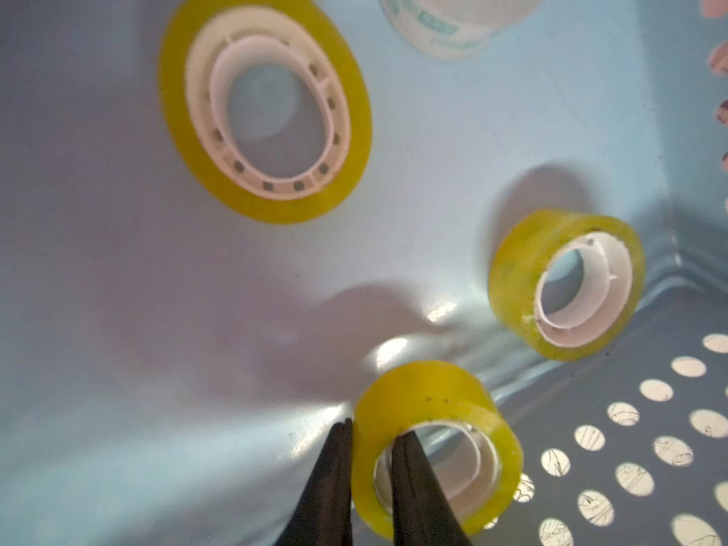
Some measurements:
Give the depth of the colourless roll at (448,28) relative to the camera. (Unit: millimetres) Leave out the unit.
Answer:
74
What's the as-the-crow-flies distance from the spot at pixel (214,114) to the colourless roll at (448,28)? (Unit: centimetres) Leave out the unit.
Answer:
6.0
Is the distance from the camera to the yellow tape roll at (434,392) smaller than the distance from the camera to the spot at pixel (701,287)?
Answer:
yes
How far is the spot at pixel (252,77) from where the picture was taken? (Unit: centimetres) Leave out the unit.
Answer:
7.7
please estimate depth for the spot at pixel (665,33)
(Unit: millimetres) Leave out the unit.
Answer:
85
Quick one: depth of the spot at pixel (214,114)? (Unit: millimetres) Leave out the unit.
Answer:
75
